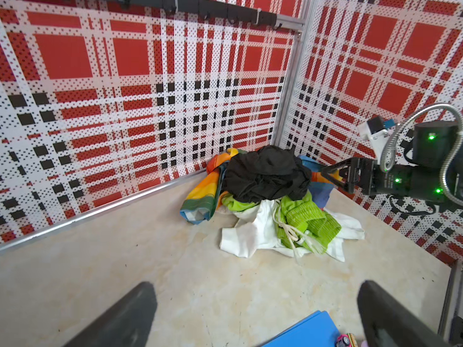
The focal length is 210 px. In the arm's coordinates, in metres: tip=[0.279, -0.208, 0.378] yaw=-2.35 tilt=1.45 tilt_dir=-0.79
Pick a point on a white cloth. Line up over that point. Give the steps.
White cloth: pixel (252, 236)
Where the gripper would land: below the picture
Error right in the picture ≈ 0.036 m
Error up in the picture ≈ 0.288 m
Picture right, in the arm's axes = (cos(yaw), sin(yaw)) = (cos(-2.35), sin(-2.35)) = (-0.703, -0.711)
Picture up, in the arm's axes = (-sin(yaw), cos(yaw)) = (0.711, -0.703)
Move = error right × picture right + error up × picture up = 0.036 × (-0.703, -0.711) + 0.288 × (0.711, -0.703) = (0.179, -0.228) m
Goal = tip + move = (0.279, -0.208) + (0.179, -0.228) = (0.458, -0.436) m
Distance to move = √(0.179² + (-0.228)²) = 0.290 m
Lined up already (within 0.02 m)? 0.290 ≥ 0.02, so no
